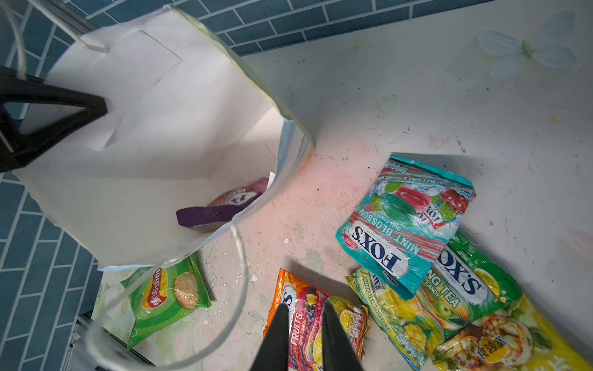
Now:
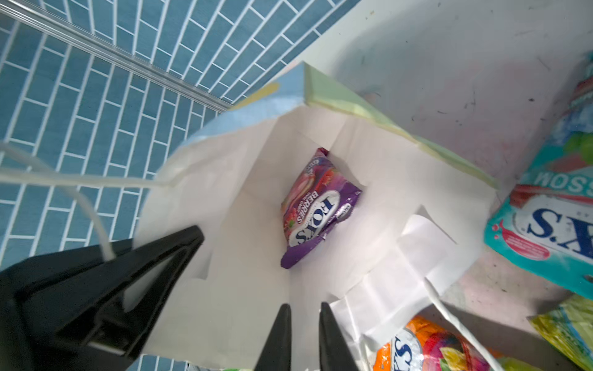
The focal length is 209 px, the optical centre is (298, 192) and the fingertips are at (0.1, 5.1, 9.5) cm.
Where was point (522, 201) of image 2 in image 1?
[353, 221]
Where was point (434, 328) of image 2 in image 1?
[305, 284]
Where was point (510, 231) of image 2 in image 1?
[347, 235]
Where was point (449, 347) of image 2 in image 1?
[310, 294]
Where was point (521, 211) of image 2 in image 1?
[352, 226]
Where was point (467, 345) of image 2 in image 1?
[318, 291]
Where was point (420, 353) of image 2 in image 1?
[296, 298]
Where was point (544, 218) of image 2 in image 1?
[358, 231]
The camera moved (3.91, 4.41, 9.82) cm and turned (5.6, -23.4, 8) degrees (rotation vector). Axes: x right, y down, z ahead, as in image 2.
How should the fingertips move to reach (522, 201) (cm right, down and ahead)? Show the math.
Same point in image 1: (353, 221)
Lens distortion: small
With the camera's turn undone = (353, 221) rotated by (-5.6, 23.4, -8) degrees = (471, 235)
Parallax in x = 471 - 522 = -51 px
Pixels from centre = 471 - 298 = 173 px
Depth = (focal length × move right - pixels from centre × move ahead) / parallax = (209 × 3.91 - 173 × 9.82) / (-51) = (817.19 - 1698.86) / (-51) = -881.67 / (-51) = 17.3 cm
Right of the camera = (x - centre x) × depth / focal length = (522 - 298) × 17.3 / 209 = 18.5 cm
Down from the camera = (y - centre y) × depth / focal length = (201 - 192) × 17.3 / 209 = 0.7 cm
Offset = (right, down, depth) - fingertips = (18.5, 0.7, 17.3) - (0.1, 5.1, 9.5) = (18.4, -4.4, 7.8) cm
Between the fingers? no
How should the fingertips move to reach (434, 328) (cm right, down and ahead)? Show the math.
Same point in image 1: (305, 284)
Lens distortion: small, but non-square pixels can throw off triangulation
Depth by eye ≈ 18.1 cm
Right of the camera ≈ 11.7 cm
Down from the camera ≈ 11.0 cm
Offset = (right, down, depth) - fingertips = (11.7, 11.0, 18.1) - (0.1, 5.1, 9.5) = (11.6, 5.9, 8.6) cm
Between the fingers? no
